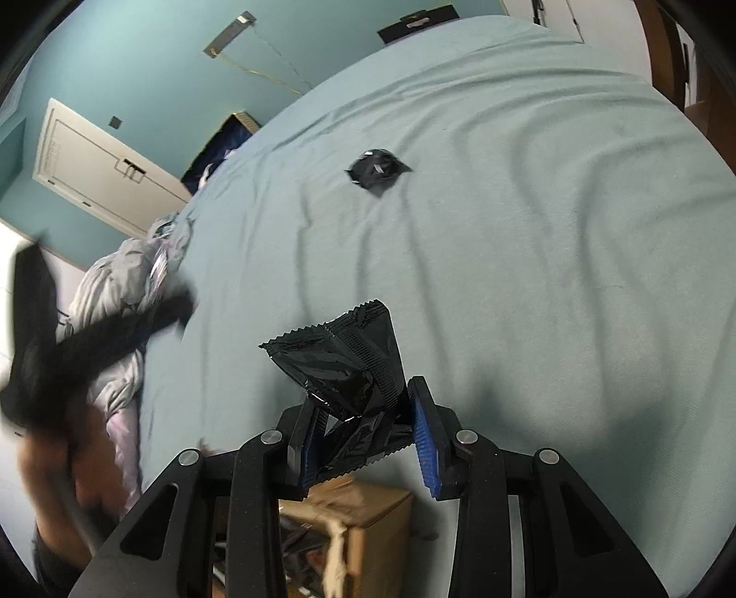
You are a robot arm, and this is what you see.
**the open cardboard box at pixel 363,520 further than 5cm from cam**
Yes.

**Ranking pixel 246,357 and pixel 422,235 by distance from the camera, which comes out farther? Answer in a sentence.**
That's pixel 246,357.

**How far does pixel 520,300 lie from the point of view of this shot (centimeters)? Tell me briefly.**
17.7cm or so.

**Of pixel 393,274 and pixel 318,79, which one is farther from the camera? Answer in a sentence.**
It would be pixel 318,79.

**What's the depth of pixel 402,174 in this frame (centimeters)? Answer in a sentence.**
The depth is 28.0cm.

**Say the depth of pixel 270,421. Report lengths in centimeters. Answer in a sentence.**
Its depth is about 26.2cm.

